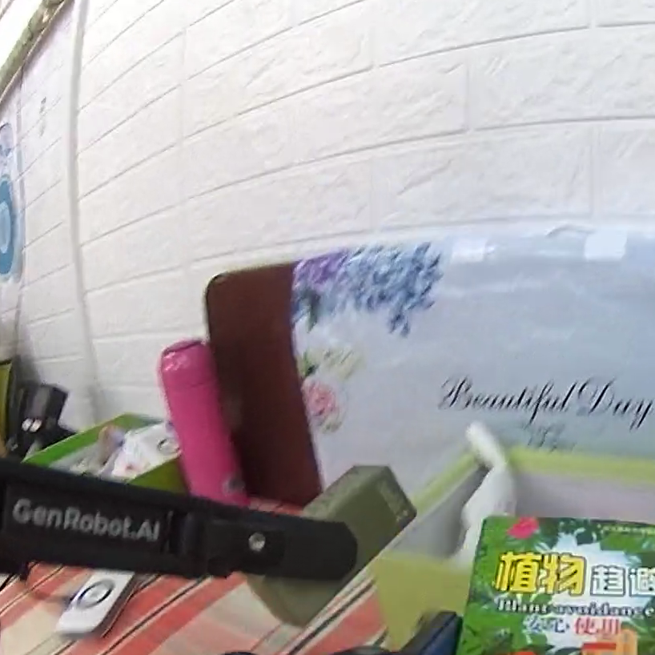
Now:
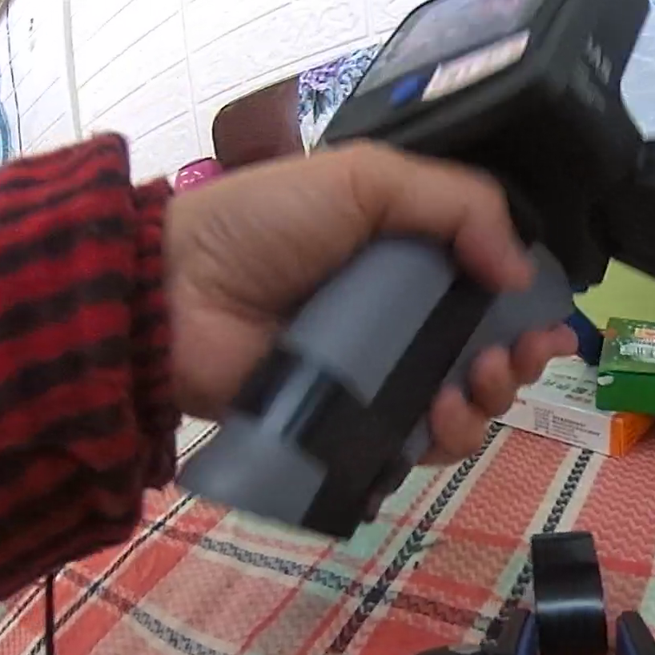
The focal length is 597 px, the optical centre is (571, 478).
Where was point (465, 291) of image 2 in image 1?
out of view
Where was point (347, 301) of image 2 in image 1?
out of view
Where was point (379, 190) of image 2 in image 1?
out of view
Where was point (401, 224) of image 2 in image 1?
out of view
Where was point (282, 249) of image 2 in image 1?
out of view
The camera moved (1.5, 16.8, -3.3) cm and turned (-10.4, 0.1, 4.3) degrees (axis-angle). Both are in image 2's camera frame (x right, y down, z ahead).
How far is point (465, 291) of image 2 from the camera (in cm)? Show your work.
Match in image 1: out of view, so can't triangulate
Estimated depth ≈ 13.2 cm
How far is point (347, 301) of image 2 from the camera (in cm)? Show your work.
Match in image 1: out of view, so can't triangulate
Estimated depth ≈ 11.2 cm
